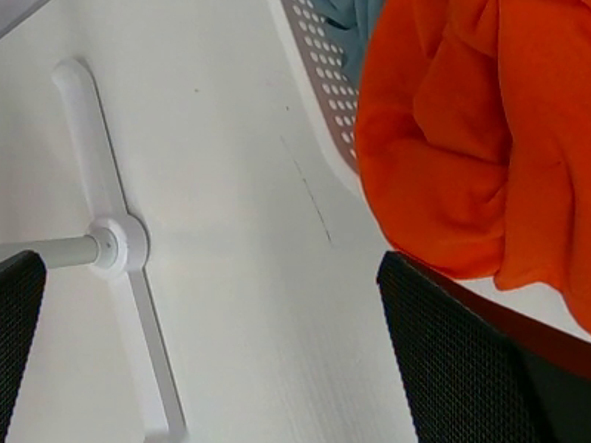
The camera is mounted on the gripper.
- To tow the orange t-shirt at column 522, row 123 toward the nearer side edge of the picture, do you pull it left?
[a] yes [b] no
- [b] no
- Assuming x increases rightward, does the orange t-shirt at column 522, row 123 have a larger x-coordinate than the image's centre pixel?
[a] no [b] yes
- [b] yes
